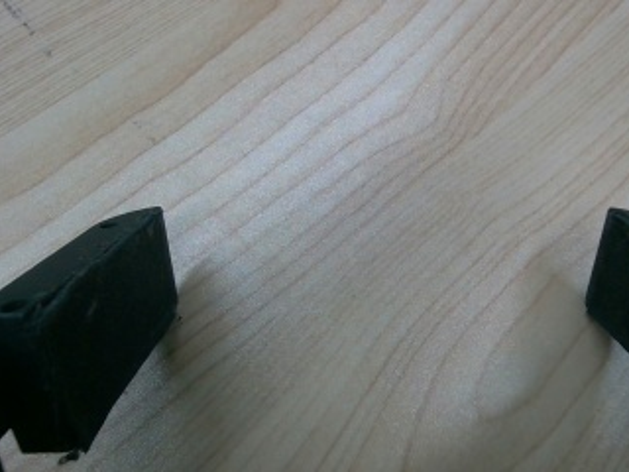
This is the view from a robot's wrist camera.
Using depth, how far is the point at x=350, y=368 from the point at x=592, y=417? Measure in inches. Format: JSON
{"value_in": 2.0}
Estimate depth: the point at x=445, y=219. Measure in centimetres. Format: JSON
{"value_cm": 10.2}
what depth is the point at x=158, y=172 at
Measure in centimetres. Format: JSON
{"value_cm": 11.2}
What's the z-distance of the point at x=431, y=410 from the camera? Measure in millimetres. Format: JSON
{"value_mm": 86}
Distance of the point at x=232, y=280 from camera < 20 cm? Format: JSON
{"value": true}
